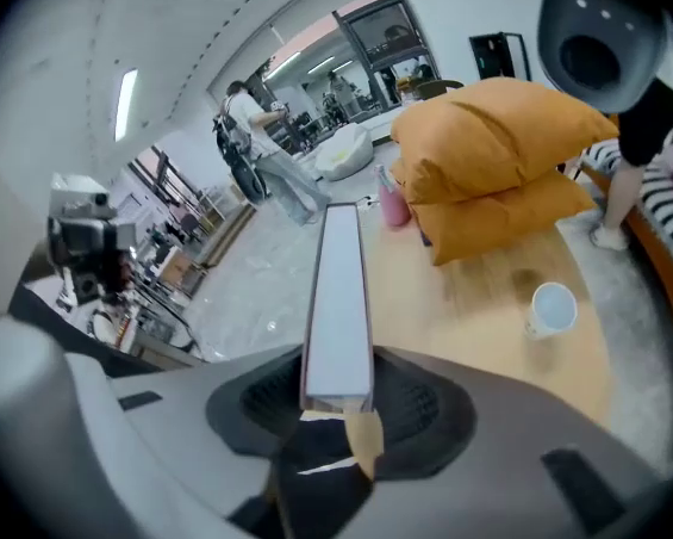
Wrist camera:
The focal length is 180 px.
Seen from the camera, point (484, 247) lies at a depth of 27 cm.
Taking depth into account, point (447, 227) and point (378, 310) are 23 cm apart.
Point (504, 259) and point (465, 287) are 11 cm apart.
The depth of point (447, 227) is 29 cm.
